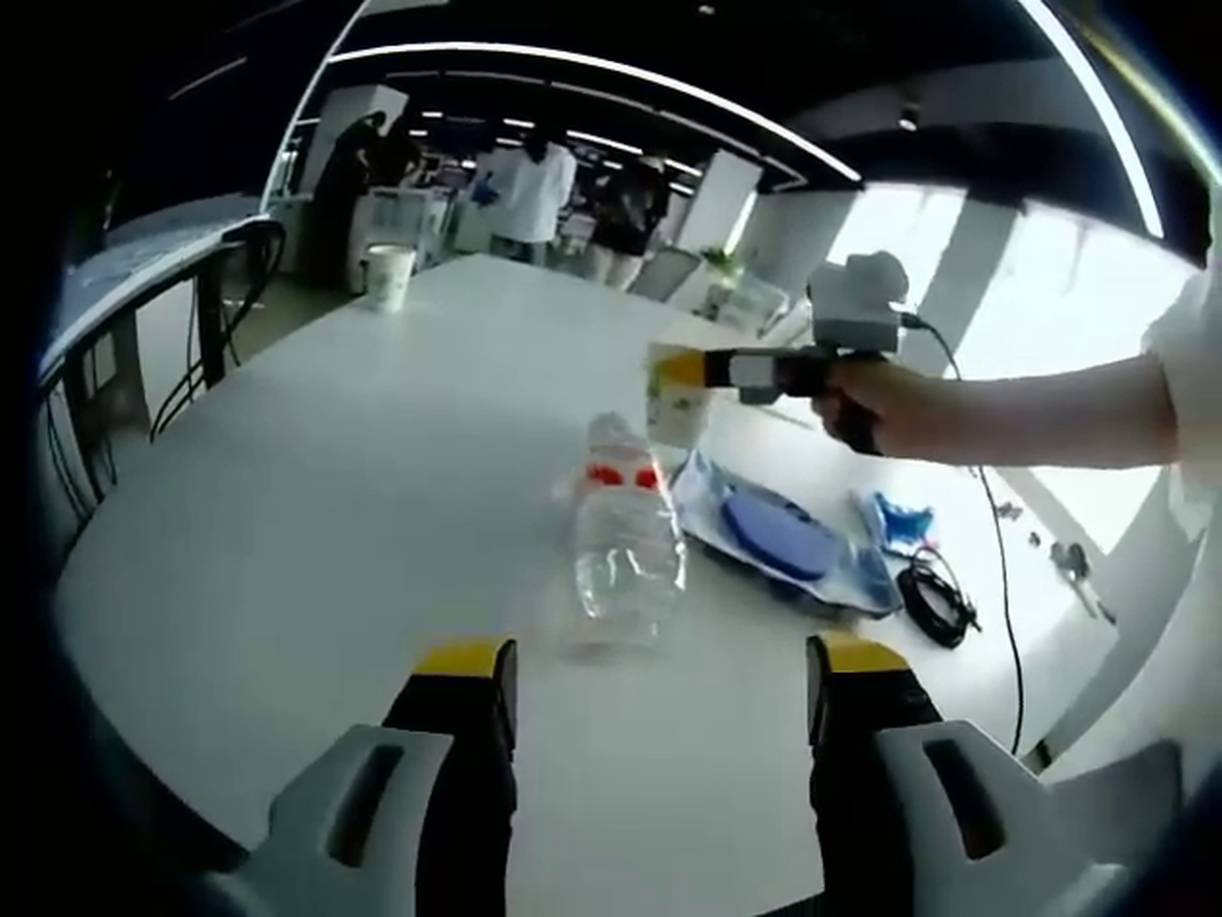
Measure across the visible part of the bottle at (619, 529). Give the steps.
Physical size ≈ 5.4 cm
Edges: (575, 529), (678, 529)
Size in pixels = 678 - 575 = 103 px
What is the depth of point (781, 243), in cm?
468.4
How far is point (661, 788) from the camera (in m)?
0.137
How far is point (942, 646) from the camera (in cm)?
27.8
